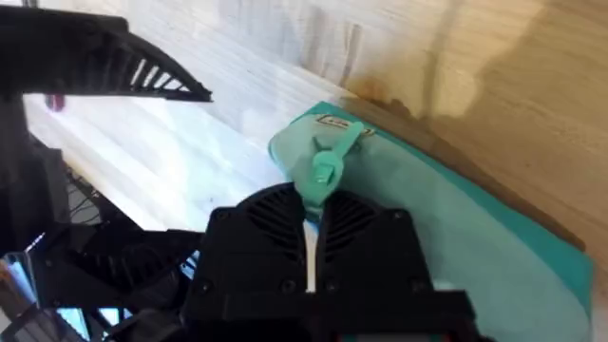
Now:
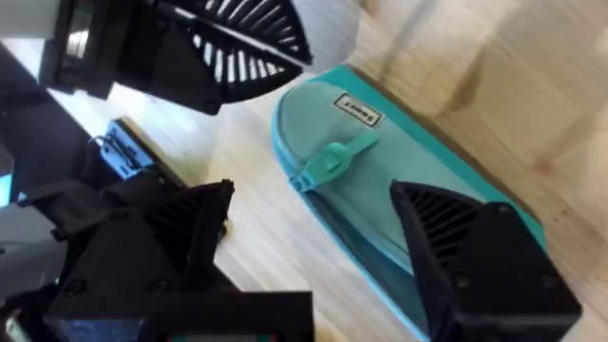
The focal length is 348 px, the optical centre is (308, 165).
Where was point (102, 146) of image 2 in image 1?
hidden
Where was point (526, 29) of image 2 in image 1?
[555, 84]
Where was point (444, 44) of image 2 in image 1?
[465, 117]
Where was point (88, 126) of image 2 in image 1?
hidden
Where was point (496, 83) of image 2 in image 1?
[540, 145]
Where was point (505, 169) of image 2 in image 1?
[588, 238]
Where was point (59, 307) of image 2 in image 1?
on the gripper
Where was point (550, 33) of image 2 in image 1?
[586, 82]
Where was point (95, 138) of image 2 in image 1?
hidden
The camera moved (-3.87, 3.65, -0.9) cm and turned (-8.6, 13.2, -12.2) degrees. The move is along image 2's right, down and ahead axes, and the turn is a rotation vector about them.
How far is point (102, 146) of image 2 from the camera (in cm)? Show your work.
Same point in image 1: hidden, so can't triangulate
Depth by eye ≈ 46.5 cm
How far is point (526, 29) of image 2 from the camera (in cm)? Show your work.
Same point in image 1: (555, 84)
Lens distortion: small
Without the rotation = (555, 84) rotated by (8.6, -13.2, 12.2) degrees = (471, 83)
Disparity in x = 471 − 526 = -55 px
Pixels from centre = 471 − 308 = 163 px
Depth = (focal length × move right − pixels from centre × move ahead) ÷ disparity = (348 × (-3.87) − 163 × (-0.9)) ÷ (-55) = (-1346.76 − (-146.7)) ÷ (-55) = -1200.06 ÷ (-55) = 21.8 cm
